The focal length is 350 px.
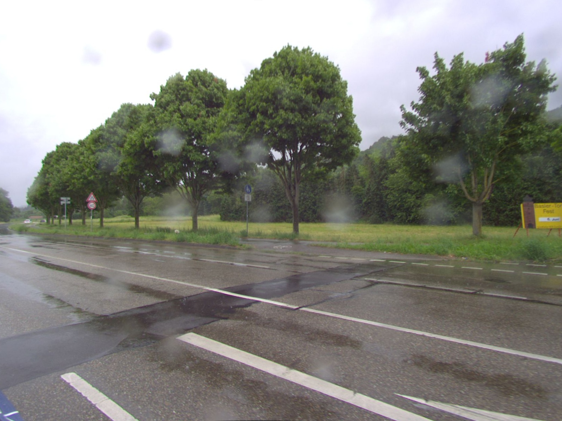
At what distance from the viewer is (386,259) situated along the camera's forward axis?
13.1m

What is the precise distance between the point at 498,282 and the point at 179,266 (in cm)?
1062

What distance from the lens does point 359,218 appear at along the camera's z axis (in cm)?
5000

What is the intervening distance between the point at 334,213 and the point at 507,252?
129 feet

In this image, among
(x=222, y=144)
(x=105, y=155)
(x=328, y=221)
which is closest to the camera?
(x=222, y=144)

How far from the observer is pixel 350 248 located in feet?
49.6

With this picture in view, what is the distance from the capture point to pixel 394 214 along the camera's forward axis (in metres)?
45.1

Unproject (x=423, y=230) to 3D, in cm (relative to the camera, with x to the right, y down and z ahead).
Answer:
(1413, 190, 3578)

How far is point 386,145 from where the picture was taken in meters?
56.2

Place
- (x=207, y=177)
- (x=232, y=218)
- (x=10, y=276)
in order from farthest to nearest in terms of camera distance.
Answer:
1. (x=232, y=218)
2. (x=207, y=177)
3. (x=10, y=276)

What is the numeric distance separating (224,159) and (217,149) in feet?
2.54

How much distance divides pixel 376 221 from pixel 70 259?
3975cm

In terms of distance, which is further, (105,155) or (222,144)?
(105,155)

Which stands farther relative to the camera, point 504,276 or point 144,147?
point 144,147

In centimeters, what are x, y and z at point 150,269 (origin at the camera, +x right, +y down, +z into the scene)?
(-369, 163, 973)

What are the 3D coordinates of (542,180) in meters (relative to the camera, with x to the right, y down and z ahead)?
(26.39, -2.98, 37.05)

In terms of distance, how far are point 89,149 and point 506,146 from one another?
31954 mm

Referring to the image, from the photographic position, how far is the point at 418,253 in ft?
44.4

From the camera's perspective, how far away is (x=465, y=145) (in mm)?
16591

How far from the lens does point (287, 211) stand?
59105 mm

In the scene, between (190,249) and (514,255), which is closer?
(514,255)

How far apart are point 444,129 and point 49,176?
4843 centimetres

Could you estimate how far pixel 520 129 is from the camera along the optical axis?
55.6 feet
